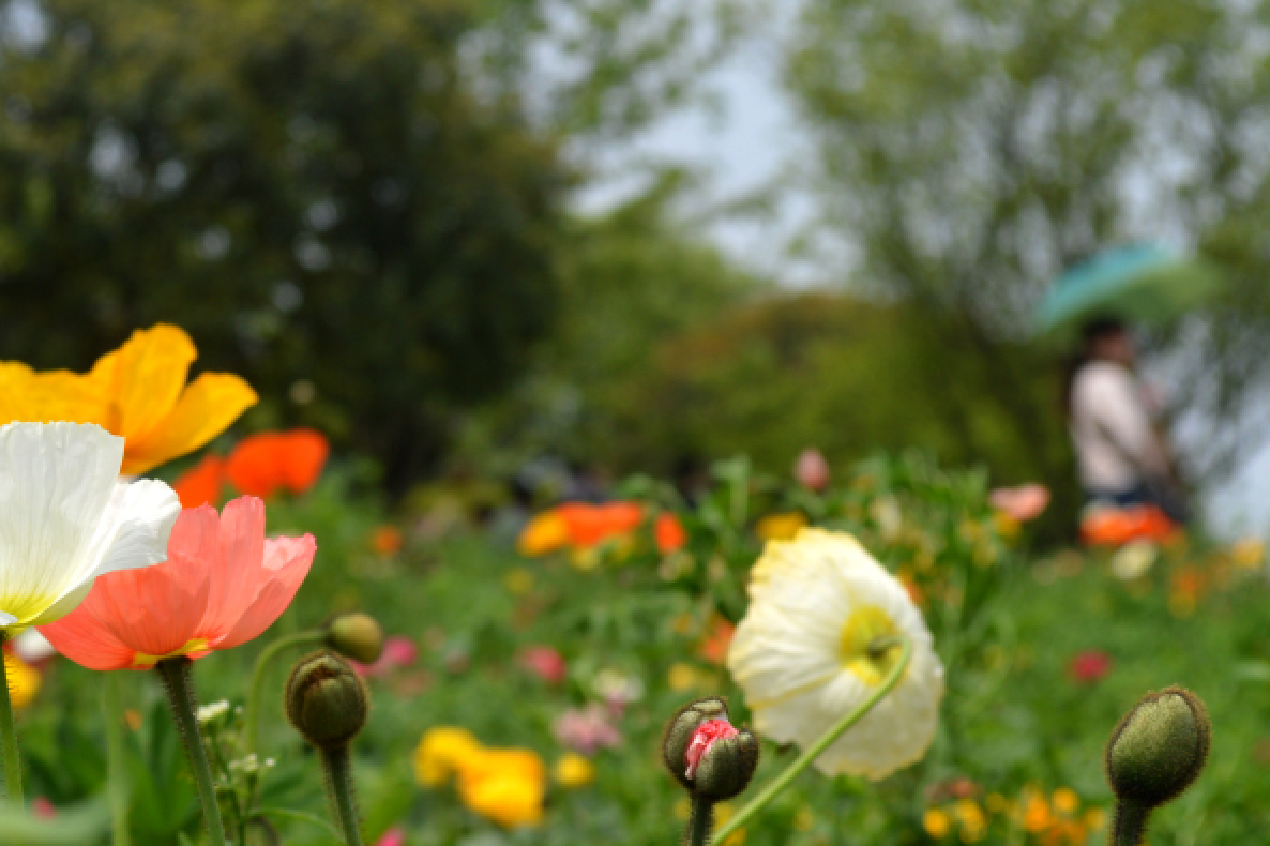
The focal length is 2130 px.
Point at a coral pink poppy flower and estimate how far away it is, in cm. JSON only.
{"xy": [189, 592], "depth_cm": 47.0}
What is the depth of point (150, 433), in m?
0.637
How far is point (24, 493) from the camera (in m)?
0.452
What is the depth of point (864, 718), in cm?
66.5
